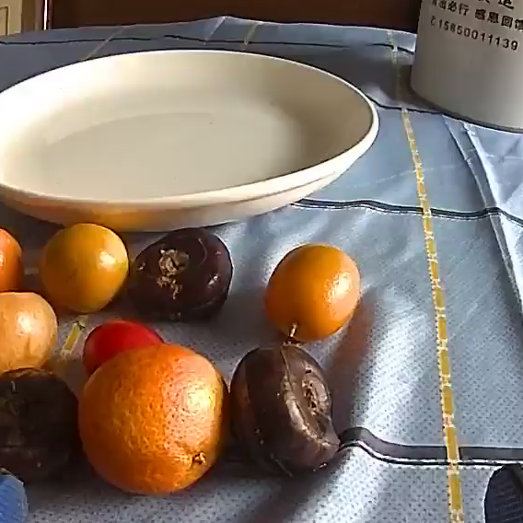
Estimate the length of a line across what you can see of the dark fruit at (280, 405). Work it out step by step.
Actual size ≈ 3.9 cm
Opposite edges: (270, 346), (292, 474)
Apparent size = √((292 − 270)² + (474 − 346)²) = 130 px
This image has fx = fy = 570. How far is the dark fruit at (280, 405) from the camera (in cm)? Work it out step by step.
Distance from the camera = focal length × actual size ÷ apparent size = 570 × 3.9 ÷ 130 = 17.1 cm
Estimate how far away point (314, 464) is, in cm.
16.8
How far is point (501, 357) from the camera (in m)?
0.224
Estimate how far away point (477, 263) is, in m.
0.272
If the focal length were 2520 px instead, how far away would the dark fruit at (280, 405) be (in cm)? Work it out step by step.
Distance from the camera = focal length × actual size ÷ apparent size = 2520 × 3.9 ÷ 130 = 75.6 cm
